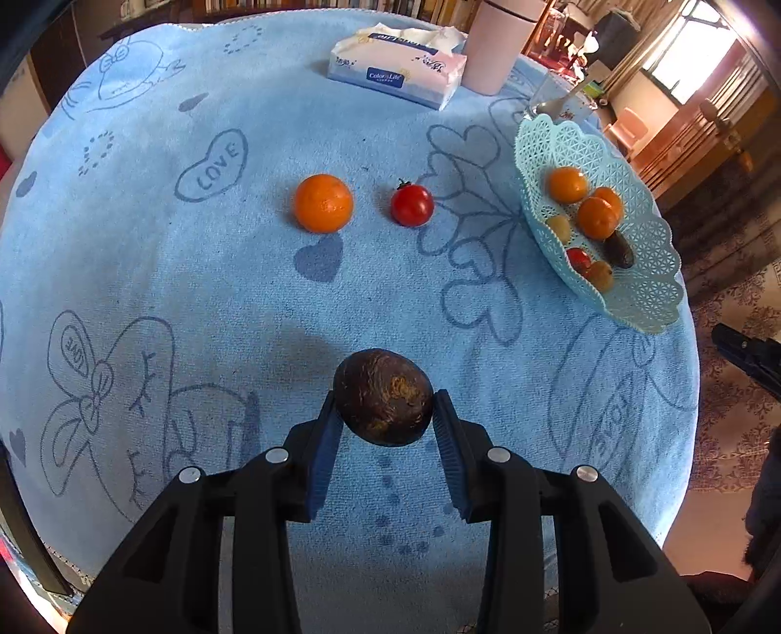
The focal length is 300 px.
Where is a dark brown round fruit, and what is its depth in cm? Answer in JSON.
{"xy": [383, 396], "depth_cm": 10.5}
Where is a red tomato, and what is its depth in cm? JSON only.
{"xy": [411, 205], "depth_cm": 18.4}
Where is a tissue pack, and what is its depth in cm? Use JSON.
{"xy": [395, 66], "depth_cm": 20.7}
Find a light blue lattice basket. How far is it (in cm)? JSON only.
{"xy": [644, 283], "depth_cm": 21.3}
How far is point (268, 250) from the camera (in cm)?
18.0
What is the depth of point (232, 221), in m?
0.180
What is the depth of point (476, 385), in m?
0.176
